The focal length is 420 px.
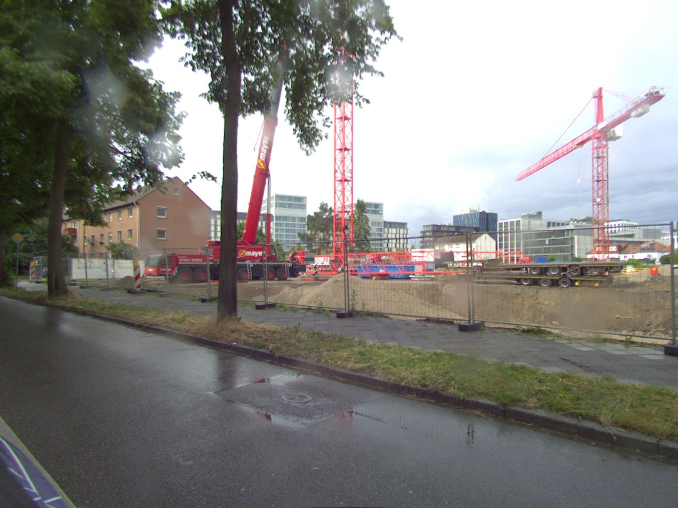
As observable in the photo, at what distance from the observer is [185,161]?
20.2 m

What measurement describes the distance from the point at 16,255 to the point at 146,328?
173ft

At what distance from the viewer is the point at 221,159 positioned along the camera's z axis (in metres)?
8.80

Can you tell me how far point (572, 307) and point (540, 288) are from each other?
2.91 metres

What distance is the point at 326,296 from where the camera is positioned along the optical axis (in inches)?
1077

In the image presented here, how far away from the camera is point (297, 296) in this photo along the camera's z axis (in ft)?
103

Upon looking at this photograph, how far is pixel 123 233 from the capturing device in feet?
184

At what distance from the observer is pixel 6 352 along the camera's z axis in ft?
24.2

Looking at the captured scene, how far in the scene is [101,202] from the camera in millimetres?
30258

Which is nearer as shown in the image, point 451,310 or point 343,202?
point 451,310

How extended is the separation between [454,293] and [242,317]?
27.2 m

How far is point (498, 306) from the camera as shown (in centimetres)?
3119

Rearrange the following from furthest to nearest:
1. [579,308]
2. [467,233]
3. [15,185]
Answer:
1. [579,308]
2. [15,185]
3. [467,233]

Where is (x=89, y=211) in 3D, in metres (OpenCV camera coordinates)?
(-16.32, -2.69, 28.31)

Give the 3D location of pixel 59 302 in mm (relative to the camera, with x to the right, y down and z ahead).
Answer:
(-10521, 1754, 16311)

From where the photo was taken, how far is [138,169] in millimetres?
19408

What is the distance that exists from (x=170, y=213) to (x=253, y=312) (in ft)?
158

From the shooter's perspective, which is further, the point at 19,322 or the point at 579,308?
the point at 579,308

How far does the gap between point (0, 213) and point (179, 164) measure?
502 inches

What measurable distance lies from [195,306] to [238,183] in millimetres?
7139

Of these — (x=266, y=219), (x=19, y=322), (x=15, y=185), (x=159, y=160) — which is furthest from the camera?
(x=266, y=219)

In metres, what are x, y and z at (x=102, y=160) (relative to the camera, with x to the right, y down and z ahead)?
(-10.97, -4.24, 20.02)

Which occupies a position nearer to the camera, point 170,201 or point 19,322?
point 19,322
